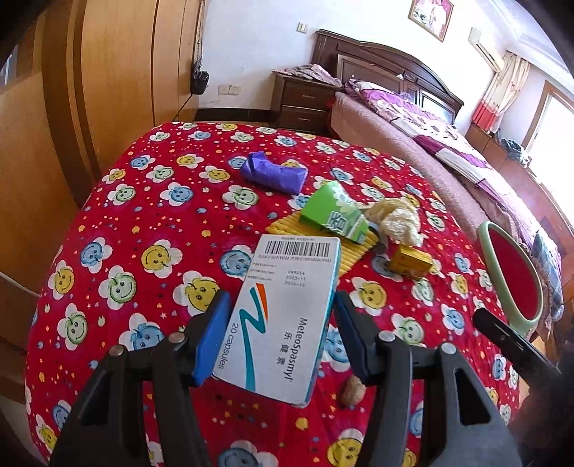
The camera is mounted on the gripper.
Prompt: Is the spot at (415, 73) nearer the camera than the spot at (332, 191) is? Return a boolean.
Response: False

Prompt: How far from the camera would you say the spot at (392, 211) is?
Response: It's about 0.215 m away.

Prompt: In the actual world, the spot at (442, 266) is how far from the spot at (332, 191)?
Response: It comes to 0.177 m.

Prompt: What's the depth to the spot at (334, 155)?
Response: Depth: 0.357 m.

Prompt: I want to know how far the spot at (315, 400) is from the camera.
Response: Approximately 0.120 m.

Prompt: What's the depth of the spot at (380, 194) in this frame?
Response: 0.302 m.

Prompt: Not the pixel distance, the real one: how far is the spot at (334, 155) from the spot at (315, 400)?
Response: Close to 0.354 m.

